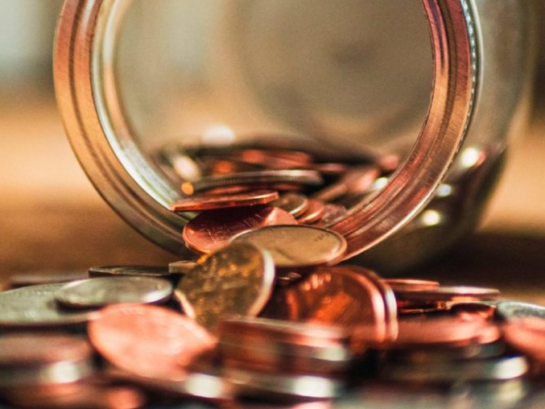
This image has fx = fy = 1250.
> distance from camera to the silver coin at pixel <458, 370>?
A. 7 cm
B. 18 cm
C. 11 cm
B
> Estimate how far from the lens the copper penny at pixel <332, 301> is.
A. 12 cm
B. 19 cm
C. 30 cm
B
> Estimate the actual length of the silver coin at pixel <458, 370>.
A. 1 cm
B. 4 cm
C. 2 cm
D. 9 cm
C
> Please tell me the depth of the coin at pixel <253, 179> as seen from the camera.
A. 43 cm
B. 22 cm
B
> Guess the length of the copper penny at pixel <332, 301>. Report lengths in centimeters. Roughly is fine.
2 cm
